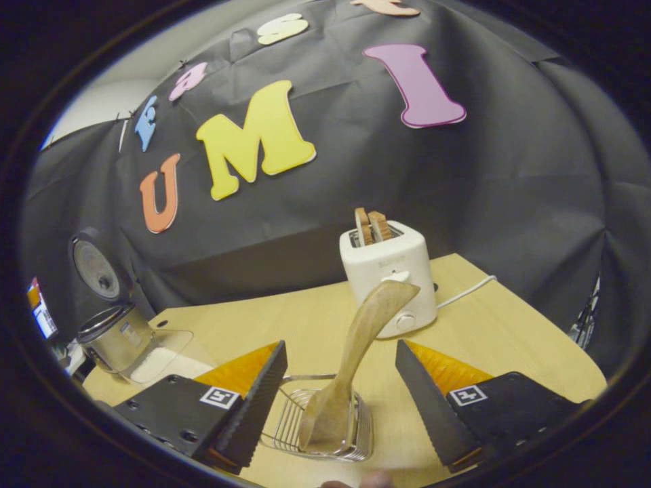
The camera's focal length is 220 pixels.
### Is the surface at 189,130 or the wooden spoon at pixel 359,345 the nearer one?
wooden spoon at pixel 359,345

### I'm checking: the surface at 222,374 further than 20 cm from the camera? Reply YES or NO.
NO

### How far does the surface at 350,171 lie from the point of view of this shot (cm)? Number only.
47.1

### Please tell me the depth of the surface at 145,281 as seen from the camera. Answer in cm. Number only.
86.2

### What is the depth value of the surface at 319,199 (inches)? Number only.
20.1

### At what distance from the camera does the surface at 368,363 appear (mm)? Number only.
269

